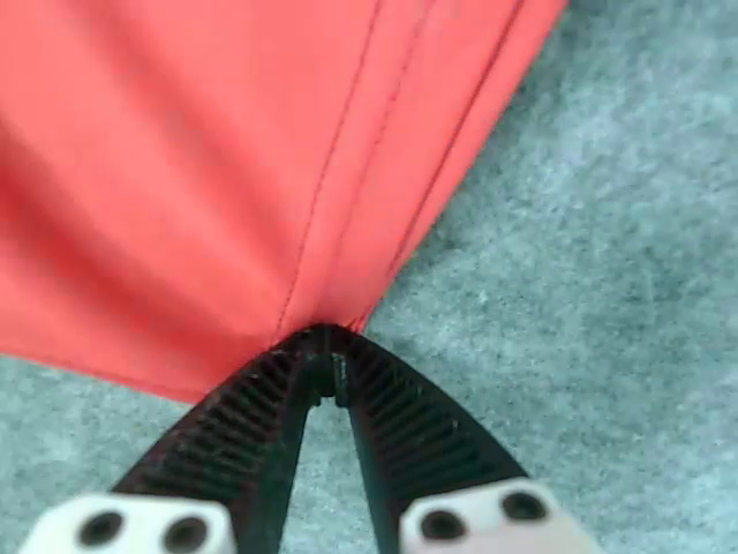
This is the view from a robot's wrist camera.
is the surface at (x=503, y=435) more distant from the lens than the surface at (x=481, y=446)
yep

how far away is the surface at (x=462, y=272) from the camera in this shot
Answer in cm.
around 11.6 cm

Give me the range from the camera to the surface at (x=686, y=405). Answer in cm.
around 13.2 cm

